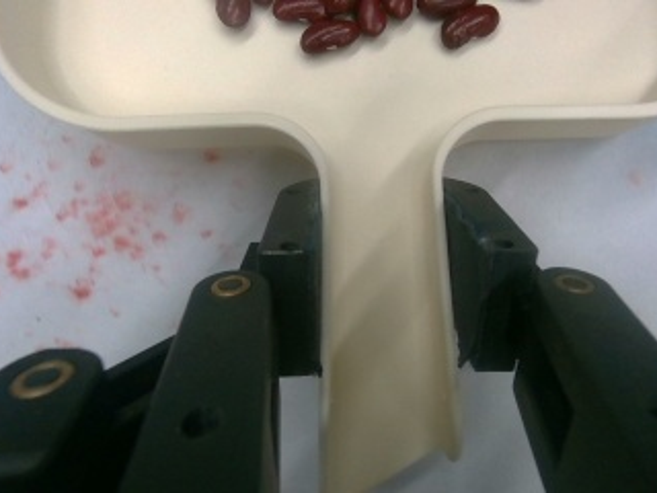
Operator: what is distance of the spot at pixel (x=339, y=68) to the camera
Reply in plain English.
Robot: That's 111 millimetres.
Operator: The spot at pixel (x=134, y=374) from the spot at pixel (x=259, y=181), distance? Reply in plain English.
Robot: The distance is about 66 millimetres.
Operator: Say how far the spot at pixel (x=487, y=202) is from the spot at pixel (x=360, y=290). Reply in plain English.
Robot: About 33 millimetres, straight-line.
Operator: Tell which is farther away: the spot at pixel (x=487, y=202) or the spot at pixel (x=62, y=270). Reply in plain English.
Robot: My answer is the spot at pixel (x=62, y=270).
